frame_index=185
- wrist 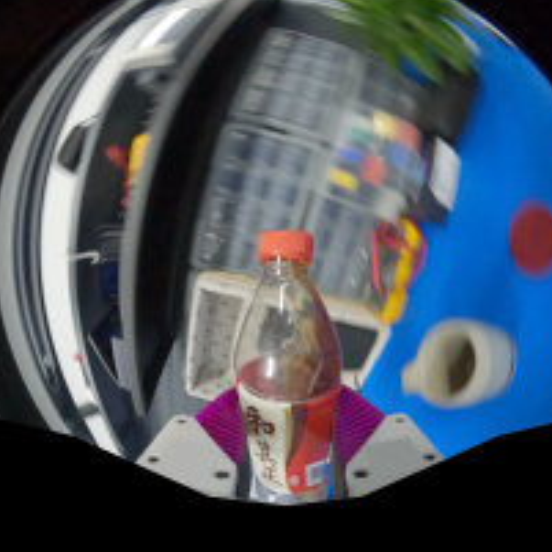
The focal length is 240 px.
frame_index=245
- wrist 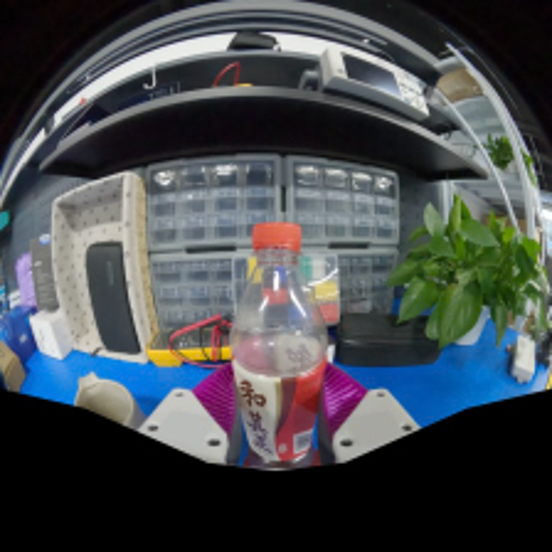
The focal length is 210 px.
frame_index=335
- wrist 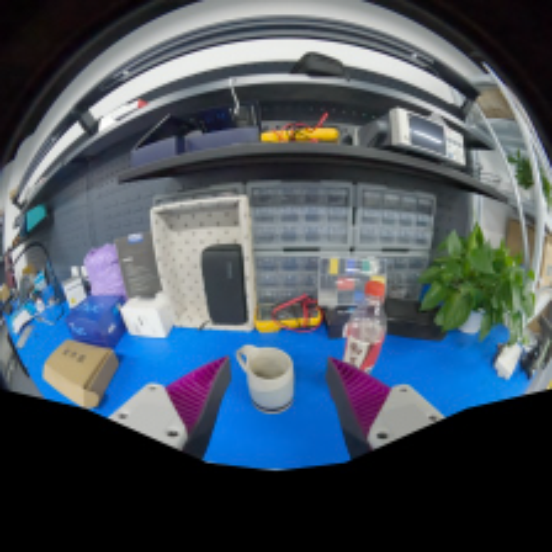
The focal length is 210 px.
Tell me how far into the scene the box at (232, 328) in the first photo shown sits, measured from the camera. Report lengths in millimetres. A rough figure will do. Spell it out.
Four hundred fifty-five millimetres.
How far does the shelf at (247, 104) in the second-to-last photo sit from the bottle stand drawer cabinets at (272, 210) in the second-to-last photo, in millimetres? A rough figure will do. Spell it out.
Two hundred six millimetres.
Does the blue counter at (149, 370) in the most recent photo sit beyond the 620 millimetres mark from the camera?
No.
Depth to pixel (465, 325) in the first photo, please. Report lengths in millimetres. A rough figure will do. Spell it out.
One hundred forty-eight millimetres.
